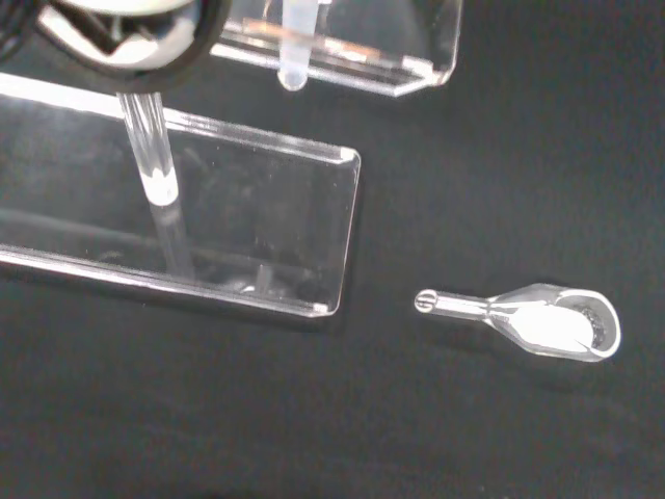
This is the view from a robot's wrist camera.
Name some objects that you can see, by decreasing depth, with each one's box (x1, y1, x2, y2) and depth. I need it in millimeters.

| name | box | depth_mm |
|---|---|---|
| clear plastic tray | [0, 74, 361, 317] | 335 |
| clear plastic scoop | [415, 284, 621, 362] | 333 |
| clear plastic tray | [211, 0, 462, 97] | 159 |

